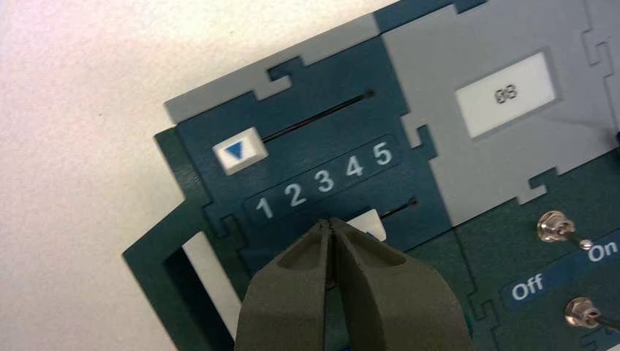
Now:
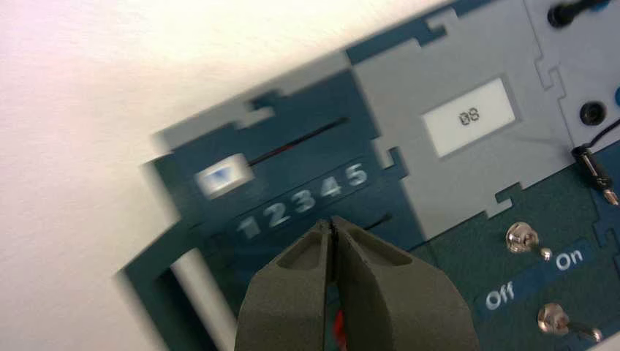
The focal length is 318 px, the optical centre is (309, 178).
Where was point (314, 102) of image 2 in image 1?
[337, 72]
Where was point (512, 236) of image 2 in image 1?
[544, 225]
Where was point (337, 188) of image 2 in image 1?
[358, 169]
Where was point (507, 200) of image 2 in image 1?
[541, 186]
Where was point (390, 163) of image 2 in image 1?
[418, 142]
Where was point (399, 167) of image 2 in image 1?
[428, 147]
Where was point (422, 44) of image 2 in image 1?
[460, 12]
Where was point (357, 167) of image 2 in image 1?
[382, 146]
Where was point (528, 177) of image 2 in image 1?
[566, 162]
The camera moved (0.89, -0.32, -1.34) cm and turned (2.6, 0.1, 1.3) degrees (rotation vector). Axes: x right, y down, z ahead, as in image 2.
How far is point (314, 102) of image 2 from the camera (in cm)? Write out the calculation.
Same point in image 1: (337, 72)
Lens distortion: small
With the camera's turn undone = (337, 72) rotated by (-2.6, -0.1, -1.3) degrees = (334, 87)
Parallax in x = 334 − 314 = 20 px
Pixels from centre = 334 − 309 = 25 px
Depth = (focal length × move right − pixels from centre × move ahead) ÷ parallax = (318 × 0.89 − 25 × (-1.34)) ÷ 20 = (283.02 − (-33.5)) ÷ 20 = 316.52 ÷ 20 = 15.8 cm
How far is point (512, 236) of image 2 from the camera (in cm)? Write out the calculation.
Same point in image 1: (544, 225)
Lens distortion: small
With the camera's turn undone = (544, 225) rotated by (-2.6, -0.1, -1.3) degrees = (546, 234)
Parallax in x = 546 − 512 = 34 px
Pixels from centre = 546 − 309 = 237 px
Depth = (focal length × move right − pixels from centre × move ahead) ÷ parallax = (318 × 0.89 − 237 × (-1.34)) ÷ 34 = (283.02 − (-317.58)) ÷ 34 = 600.6 ÷ 34 = 17.7 cm
